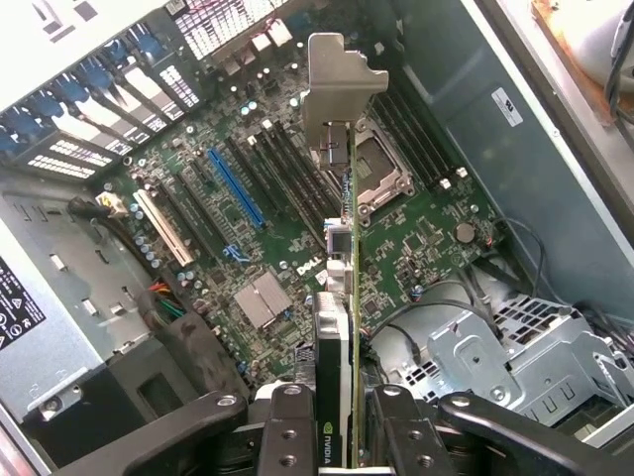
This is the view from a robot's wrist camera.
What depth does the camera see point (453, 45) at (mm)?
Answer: 303 millimeters
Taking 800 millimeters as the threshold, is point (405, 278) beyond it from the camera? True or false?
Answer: false
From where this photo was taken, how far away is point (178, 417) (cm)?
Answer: 9.1 centimeters
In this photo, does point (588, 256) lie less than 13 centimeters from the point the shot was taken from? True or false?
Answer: false
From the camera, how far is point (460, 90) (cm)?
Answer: 33.2 centimeters
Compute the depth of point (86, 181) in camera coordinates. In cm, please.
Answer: 38.1 centimeters
